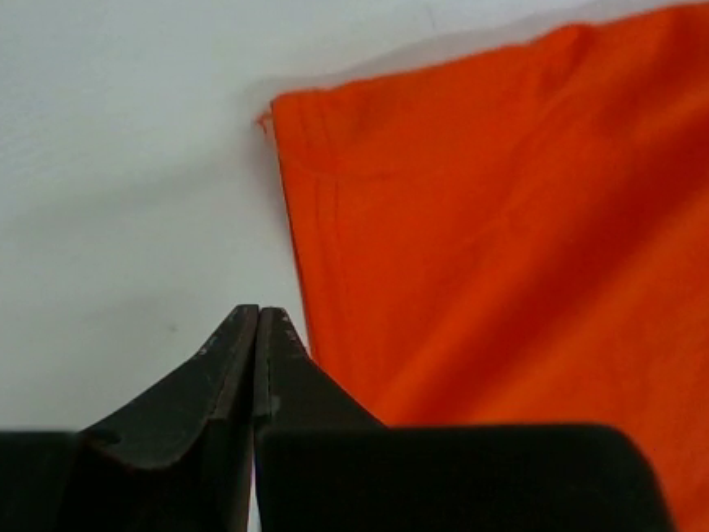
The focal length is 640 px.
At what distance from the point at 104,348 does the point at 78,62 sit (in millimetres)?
116

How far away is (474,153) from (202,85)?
0.328 ft

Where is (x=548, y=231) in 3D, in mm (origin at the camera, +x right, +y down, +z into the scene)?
(69, -12, 236)

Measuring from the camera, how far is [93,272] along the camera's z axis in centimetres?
24.7

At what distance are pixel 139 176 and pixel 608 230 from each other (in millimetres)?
174

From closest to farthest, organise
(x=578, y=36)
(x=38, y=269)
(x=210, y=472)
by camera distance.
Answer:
(x=210, y=472) < (x=578, y=36) < (x=38, y=269)

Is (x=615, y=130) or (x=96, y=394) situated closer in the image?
(x=615, y=130)

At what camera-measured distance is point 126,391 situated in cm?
26.4

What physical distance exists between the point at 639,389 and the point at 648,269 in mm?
47

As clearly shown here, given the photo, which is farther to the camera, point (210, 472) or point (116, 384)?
point (116, 384)

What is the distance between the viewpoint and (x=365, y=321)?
0.249 m

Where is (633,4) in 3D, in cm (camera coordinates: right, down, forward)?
(9.1, -8.6, 21.6)

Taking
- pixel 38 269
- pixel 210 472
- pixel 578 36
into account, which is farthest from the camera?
pixel 38 269

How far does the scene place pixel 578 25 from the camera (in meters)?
0.216

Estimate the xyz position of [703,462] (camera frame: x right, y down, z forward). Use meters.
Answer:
(0.133, 0.075, 0.261)

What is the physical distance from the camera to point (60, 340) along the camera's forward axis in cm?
25.7

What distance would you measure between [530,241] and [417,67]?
74 mm

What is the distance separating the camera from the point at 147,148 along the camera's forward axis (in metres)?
0.231

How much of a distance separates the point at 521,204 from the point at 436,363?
6.9cm

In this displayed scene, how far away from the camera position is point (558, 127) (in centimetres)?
22.4

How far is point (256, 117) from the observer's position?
0.747ft

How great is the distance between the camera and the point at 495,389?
0.256m
